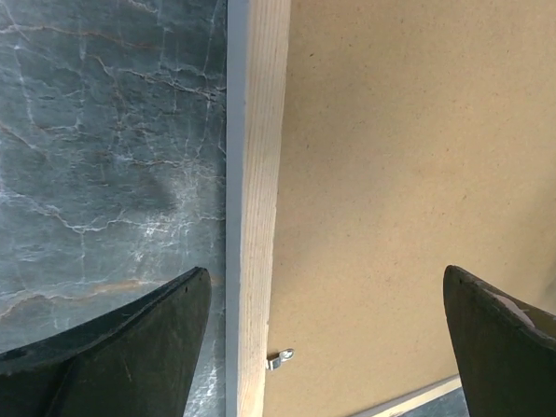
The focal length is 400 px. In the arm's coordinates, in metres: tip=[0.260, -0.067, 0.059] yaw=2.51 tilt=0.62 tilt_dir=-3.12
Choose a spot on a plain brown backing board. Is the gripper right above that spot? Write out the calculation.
Plain brown backing board: pixel (479, 109)
Going straight down, the gripper lands at: (278, 225)
Offset right in the picture ≈ 0.115 m
Offset up in the picture ≈ 0.038 m
Picture right, in the arm's axes = (cos(yaw), sin(yaw)) = (cos(2.51), sin(2.51)) = (-0.807, 0.590)
Picture up, in the arm's axes = (-sin(yaw), cos(yaw)) = (-0.590, -0.807)
Move = offset right × picture right + offset up × picture up = 0.115 × (-0.807, 0.590) + 0.038 × (-0.590, -0.807) = (-0.115, 0.037) m
Target = tip + move = (0.260, -0.067) + (-0.115, 0.037) = (0.145, -0.030) m
Length of the move = √((-0.115)² + 0.037²) = 0.121 m
Lined up (within 0.02 m)? 0.121 ≥ 0.02, so no
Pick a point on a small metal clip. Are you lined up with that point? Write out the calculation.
Small metal clip: pixel (284, 356)
Going straight down, the gripper lands at: (278, 225)
Offset right in the picture ≈ -0.001 m
Offset up in the picture ≈ -0.089 m
Picture right, in the arm's axes = (cos(yaw), sin(yaw)) = (cos(2.51), sin(2.51)) = (-0.807, 0.590)
Picture up, in the arm's axes = (-sin(yaw), cos(yaw)) = (-0.590, -0.807)
Move = offset right × picture right + offset up × picture up = -0.001 × (-0.807, 0.590) + (-0.089) × (-0.590, -0.807) = (0.053, 0.071) m
Target = tip + move = (0.260, -0.067) + (0.053, 0.071) = (0.313, 0.004) m
Length of the move = √(0.053² + 0.071²) = 0.089 m
Lined up (within 0.02 m)? 0.089 ≥ 0.02, so no
